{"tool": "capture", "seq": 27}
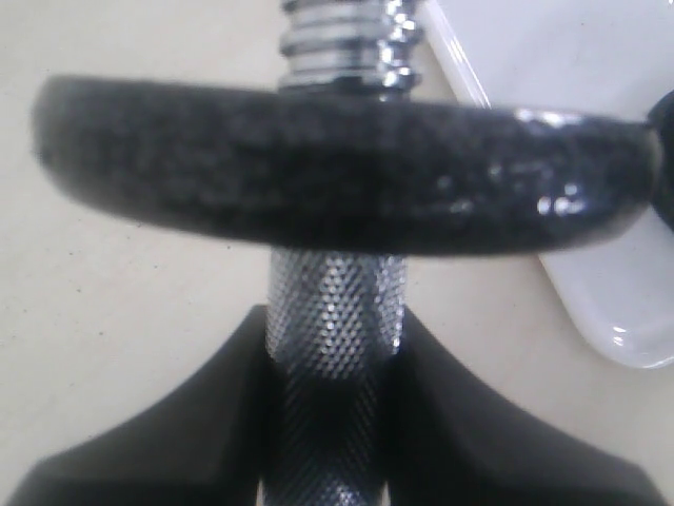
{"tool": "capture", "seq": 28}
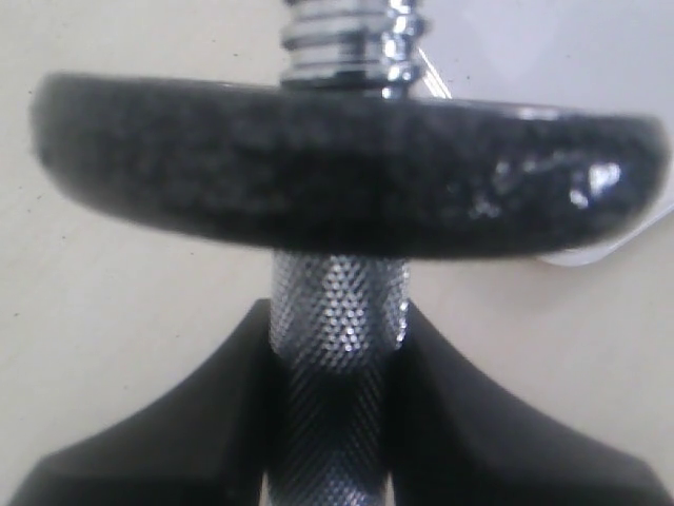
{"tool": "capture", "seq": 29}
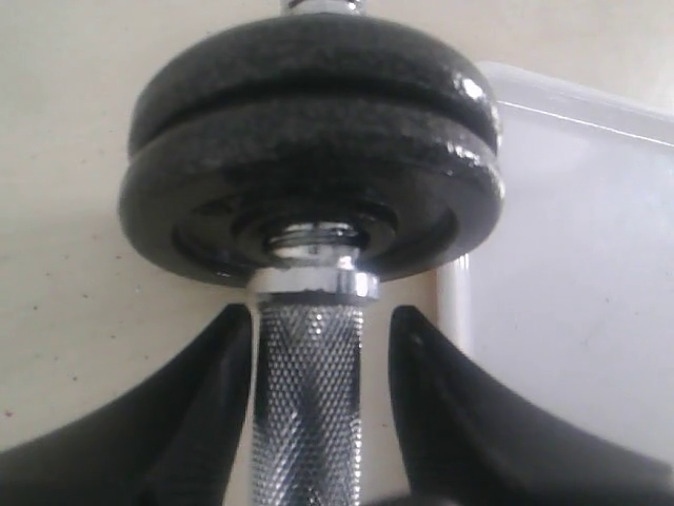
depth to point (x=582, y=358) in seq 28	228 mm
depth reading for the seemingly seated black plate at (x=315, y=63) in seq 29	82 mm
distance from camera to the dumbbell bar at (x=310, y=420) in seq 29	98 mm
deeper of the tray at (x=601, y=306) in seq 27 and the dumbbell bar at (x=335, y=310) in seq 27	the tray
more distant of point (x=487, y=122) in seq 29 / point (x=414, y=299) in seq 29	point (x=414, y=299) in seq 29
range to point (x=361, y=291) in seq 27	95 mm
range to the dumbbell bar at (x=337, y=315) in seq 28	98 mm
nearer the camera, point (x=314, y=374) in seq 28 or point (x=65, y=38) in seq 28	point (x=314, y=374) in seq 28
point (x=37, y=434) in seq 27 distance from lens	208 mm
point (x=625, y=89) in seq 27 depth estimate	284 mm
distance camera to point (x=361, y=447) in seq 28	101 mm
